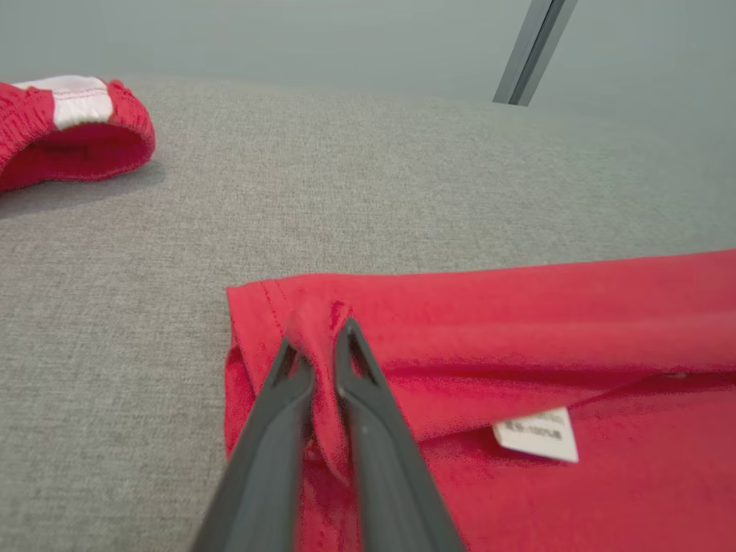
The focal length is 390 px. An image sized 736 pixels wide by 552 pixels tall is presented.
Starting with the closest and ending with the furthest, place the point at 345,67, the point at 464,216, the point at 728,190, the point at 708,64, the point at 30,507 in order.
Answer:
the point at 30,507
the point at 464,216
the point at 728,190
the point at 345,67
the point at 708,64

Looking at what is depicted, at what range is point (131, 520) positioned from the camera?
9.5 cm

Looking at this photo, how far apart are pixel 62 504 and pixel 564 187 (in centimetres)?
27.5

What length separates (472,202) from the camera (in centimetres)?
21.6

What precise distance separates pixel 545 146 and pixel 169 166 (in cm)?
24.5

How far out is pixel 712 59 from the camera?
63.6cm

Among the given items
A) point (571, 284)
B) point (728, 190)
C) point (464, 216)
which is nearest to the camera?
point (571, 284)

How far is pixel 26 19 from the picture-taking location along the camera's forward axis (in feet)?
1.555

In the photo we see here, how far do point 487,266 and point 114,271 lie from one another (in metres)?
0.157

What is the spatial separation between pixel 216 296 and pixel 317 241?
52 mm

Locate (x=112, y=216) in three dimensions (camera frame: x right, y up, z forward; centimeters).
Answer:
(-11.6, 2.7, 16.8)

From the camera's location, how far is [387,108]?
0.968 feet

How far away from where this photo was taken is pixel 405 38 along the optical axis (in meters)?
0.566

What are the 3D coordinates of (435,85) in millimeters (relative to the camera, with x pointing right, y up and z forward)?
(100, 287, 617)

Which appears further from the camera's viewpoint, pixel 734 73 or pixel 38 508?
pixel 734 73

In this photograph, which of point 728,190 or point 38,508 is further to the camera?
point 728,190

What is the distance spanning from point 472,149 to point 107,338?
0.763 ft

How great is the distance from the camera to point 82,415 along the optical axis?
0.360ft

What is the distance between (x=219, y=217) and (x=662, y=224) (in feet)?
0.793

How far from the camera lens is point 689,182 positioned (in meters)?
0.287

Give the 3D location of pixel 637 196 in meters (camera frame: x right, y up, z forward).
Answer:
(0.165, 0.049, 0.254)

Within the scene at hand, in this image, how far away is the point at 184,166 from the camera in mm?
202

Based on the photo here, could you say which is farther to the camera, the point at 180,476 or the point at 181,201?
the point at 181,201
